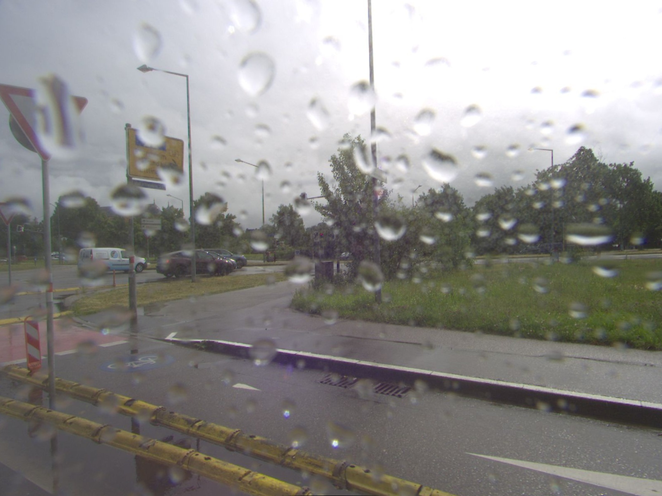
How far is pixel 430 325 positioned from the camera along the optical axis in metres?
7.28

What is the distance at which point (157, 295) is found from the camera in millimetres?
14060

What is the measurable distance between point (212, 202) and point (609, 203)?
49.8m

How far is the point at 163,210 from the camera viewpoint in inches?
2665

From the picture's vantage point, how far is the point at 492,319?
6857mm

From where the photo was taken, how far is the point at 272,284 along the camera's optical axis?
18.5 meters

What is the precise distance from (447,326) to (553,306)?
2.74 metres

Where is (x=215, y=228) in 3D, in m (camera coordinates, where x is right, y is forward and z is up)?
(-17.03, 60.22, 2.78)

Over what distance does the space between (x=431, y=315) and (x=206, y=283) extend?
43.7 feet

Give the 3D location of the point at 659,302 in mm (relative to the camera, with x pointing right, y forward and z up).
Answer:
(7009, 8646, -1127)

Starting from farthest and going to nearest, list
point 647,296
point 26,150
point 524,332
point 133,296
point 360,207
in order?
point 360,207
point 133,296
point 647,296
point 524,332
point 26,150

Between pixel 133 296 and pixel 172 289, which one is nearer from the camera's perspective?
pixel 133 296

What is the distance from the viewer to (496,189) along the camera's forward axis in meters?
63.7

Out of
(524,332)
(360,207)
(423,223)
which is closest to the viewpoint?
(524,332)

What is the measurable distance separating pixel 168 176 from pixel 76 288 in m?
10.7

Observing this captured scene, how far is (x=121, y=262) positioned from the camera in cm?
2948

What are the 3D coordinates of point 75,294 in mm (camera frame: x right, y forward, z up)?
(-9589, 15226, -1673)

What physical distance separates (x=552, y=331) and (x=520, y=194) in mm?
68513

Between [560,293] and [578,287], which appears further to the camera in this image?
[578,287]

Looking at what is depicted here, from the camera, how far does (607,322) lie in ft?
20.8

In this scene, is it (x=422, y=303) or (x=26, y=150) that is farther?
(x=422, y=303)

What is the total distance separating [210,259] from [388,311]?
19109mm

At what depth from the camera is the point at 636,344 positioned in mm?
5567
